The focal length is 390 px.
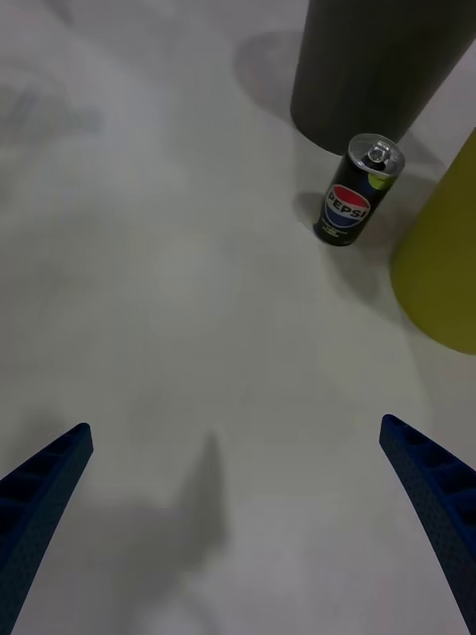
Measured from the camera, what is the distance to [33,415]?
28.0cm

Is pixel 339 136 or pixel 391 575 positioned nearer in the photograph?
pixel 391 575

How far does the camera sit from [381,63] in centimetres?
38.6

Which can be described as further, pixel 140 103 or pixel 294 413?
pixel 140 103

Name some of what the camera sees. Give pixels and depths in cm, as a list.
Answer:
- can (360, 191): 35.0 cm

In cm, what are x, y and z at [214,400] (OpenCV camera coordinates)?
(-1.6, 6.5, 31.9)

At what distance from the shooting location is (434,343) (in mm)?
386

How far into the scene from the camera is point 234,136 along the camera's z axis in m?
0.47

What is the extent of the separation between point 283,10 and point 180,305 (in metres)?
0.57

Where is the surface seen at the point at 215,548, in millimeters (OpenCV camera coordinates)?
(-13, 159, 270)

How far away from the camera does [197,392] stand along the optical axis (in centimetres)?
31.9

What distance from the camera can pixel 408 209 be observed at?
0.47 m

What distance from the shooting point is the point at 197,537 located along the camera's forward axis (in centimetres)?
27.0

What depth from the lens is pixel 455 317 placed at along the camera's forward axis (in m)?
0.35

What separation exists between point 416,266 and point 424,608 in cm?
27.6

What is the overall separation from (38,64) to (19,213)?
0.23m

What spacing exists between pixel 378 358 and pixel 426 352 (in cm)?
5.4

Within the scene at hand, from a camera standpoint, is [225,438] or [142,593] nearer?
[142,593]
